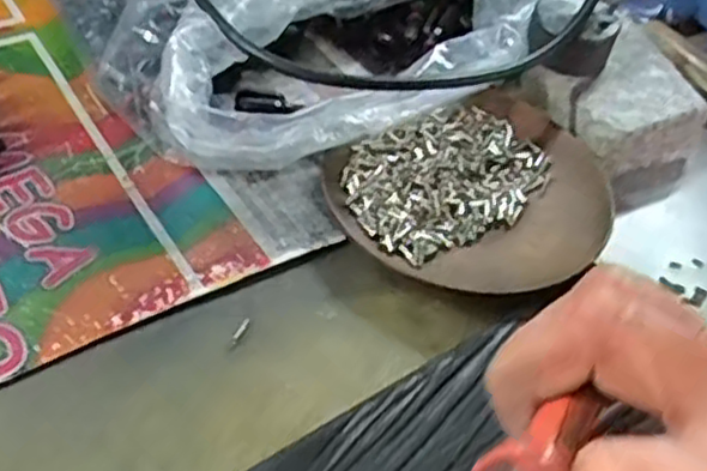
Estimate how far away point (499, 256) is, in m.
0.335
